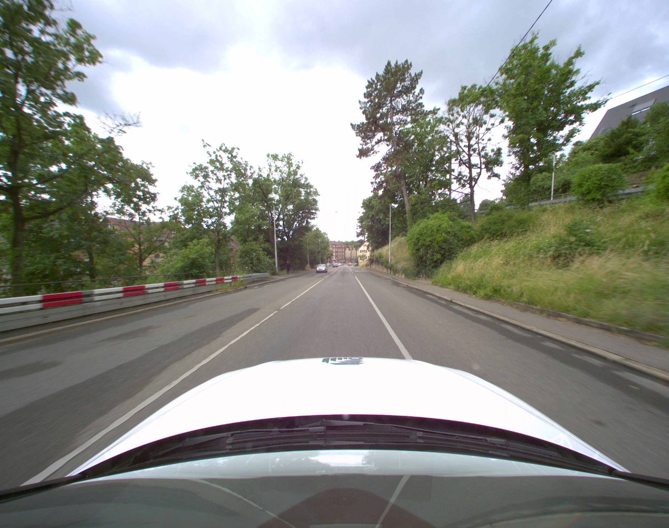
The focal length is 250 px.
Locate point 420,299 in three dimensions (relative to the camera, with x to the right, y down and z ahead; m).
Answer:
(3.37, 1.51, 10.40)

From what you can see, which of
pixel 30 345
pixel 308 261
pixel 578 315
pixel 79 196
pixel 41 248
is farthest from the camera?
pixel 308 261

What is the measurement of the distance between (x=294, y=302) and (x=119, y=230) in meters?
24.0

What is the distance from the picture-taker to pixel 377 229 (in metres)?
57.0

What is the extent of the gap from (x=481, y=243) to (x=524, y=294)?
11.2 metres

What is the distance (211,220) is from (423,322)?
22407 millimetres

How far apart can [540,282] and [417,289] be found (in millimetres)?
7058

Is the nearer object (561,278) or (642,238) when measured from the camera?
(561,278)

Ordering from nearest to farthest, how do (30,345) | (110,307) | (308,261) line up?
(30,345) → (110,307) → (308,261)

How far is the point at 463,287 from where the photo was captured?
38.7ft

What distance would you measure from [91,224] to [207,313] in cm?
1597

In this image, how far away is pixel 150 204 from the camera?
18.6 meters

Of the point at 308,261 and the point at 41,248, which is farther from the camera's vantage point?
the point at 308,261

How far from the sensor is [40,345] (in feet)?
15.8

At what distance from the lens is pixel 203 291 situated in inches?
509

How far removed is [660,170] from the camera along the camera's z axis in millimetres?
11607

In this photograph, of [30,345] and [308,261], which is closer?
[30,345]

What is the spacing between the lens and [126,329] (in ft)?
19.3

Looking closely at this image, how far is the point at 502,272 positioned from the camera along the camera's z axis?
10.4 m

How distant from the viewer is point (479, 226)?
19657 millimetres

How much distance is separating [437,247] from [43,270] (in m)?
27.9

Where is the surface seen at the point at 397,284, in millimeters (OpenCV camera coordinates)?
(4247, 1580, 18214)

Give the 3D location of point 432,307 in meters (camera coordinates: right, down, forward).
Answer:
(3.13, 1.50, 8.39)
